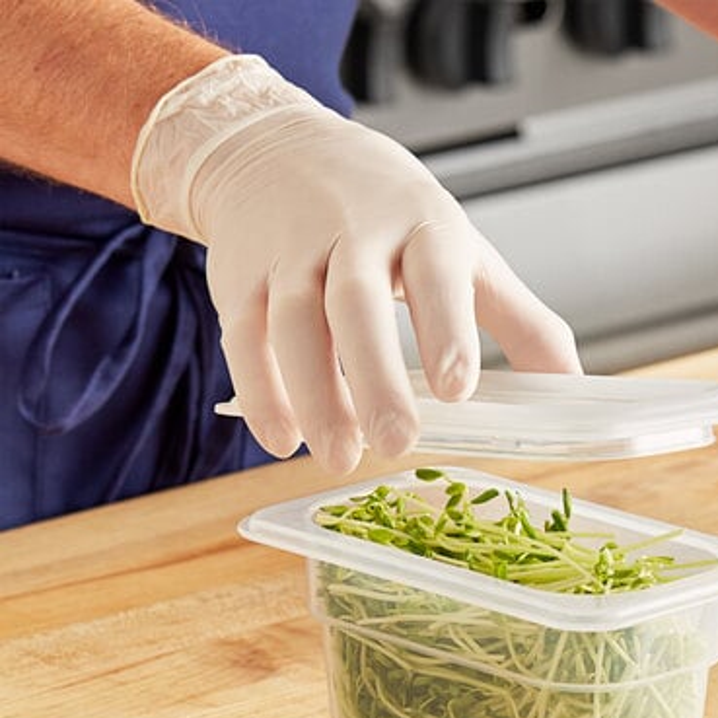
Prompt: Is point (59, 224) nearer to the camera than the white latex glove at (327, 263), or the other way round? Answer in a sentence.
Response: In the comparison between the white latex glove at (327, 263) and point (59, 224), the closer to the camera is the white latex glove at (327, 263).

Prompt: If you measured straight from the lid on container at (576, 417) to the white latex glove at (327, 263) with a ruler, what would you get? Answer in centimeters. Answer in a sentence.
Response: The actual distance between the lid on container at (576, 417) and the white latex glove at (327, 263) is close to 10.5 centimeters.

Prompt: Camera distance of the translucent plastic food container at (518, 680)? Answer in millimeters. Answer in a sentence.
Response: The translucent plastic food container at (518, 680) lies at roughly 1089 millimeters from the camera.

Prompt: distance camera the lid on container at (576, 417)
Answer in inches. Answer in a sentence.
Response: Seen from the camera, the lid on container at (576, 417) lies at a depth of 43.6 inches.

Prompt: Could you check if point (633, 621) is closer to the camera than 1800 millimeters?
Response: Yes.

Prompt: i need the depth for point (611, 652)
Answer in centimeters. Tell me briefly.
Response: Looking through the camera, point (611, 652) is about 108.1 centimeters away.

